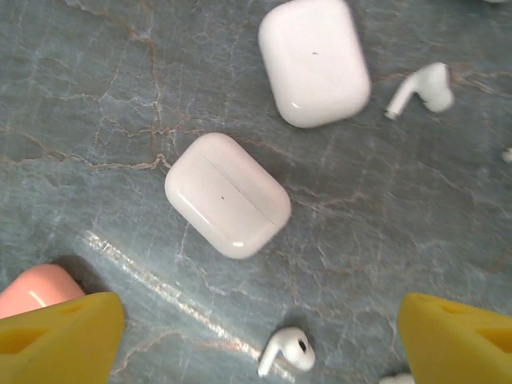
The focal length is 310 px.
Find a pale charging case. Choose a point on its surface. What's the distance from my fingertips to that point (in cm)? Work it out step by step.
Where the fingertips would meet: pixel (260, 307), depth: about 9.3 cm
Pale charging case: pixel (312, 52), depth: about 14.1 cm
Ahead = object depth - fingertip depth = 14.1 - 9.3 = 4.8 cm
Right of the fingertips: about 2.4 cm
Down from the fingertips: about -9.7 cm
Distance = sqrt(ahead^2 + right^2 + down^2) = sqrt(4.8^2 + 2.4^2 + (-9.7)^2) = 11.1 cm
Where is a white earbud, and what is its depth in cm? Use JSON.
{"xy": [429, 82], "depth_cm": 14.6}
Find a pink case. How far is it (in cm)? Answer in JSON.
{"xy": [45, 286], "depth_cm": 15.7}
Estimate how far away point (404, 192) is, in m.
0.160
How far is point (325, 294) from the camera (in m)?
0.164
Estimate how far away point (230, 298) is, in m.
0.168
